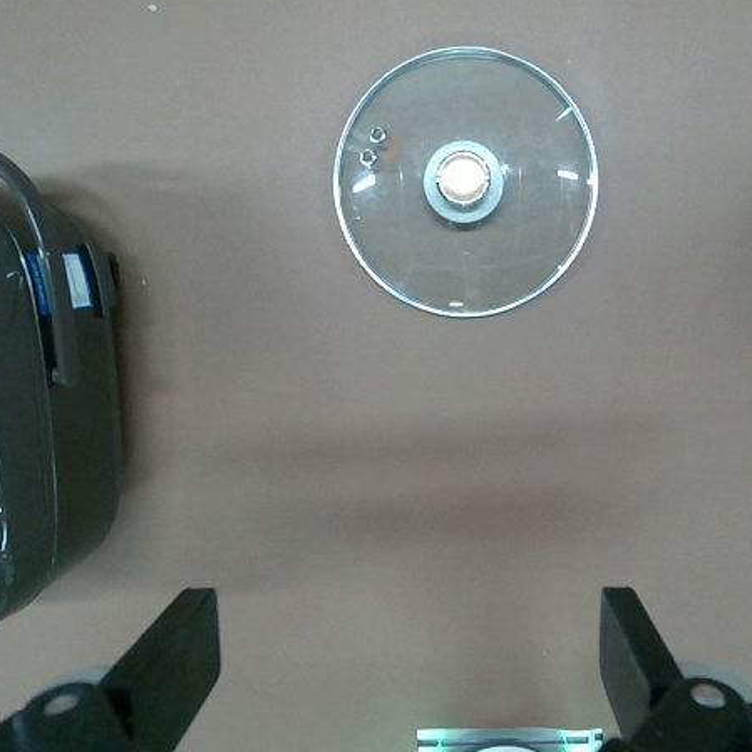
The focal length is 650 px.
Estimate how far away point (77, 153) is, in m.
0.593
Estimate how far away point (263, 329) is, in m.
0.613
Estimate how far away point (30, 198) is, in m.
0.465
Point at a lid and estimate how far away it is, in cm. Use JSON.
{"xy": [468, 156], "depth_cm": 56.5}
